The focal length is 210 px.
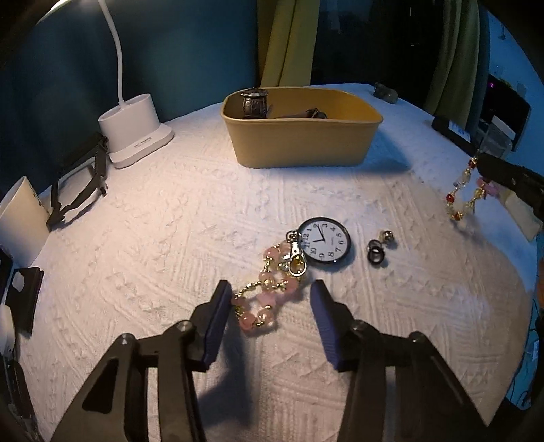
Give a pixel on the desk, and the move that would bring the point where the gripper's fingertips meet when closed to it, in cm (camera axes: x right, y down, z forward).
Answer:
(170, 221), offset (-8.5, -4.4, 3.5)

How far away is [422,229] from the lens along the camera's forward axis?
15.4 centimetres

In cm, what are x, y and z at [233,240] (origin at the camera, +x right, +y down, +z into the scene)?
(-2.7, 0.6, 15.3)

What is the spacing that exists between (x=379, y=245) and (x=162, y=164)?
24.7 centimetres

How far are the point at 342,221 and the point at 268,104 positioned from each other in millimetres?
190

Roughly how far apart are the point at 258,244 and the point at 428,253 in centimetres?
14.4

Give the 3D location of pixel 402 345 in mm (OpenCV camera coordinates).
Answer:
(54, 47, 64)

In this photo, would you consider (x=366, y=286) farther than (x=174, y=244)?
No

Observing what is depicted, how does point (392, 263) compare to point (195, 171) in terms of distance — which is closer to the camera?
point (392, 263)

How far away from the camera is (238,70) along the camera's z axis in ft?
1.047

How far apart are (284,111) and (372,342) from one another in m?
0.278

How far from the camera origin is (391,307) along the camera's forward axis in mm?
117

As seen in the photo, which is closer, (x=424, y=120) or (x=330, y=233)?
(x=330, y=233)

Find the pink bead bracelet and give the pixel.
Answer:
[269, 292]

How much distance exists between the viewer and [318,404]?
0.277ft

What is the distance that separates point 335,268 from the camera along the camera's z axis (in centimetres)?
13.7

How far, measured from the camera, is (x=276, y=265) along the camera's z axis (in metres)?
0.133

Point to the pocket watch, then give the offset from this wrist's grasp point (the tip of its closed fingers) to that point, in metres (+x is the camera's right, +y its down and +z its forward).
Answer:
[325, 244], offset (0.040, -0.026, 0.013)

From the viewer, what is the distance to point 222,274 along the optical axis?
13.7 cm

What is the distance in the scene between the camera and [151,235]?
15.7 cm
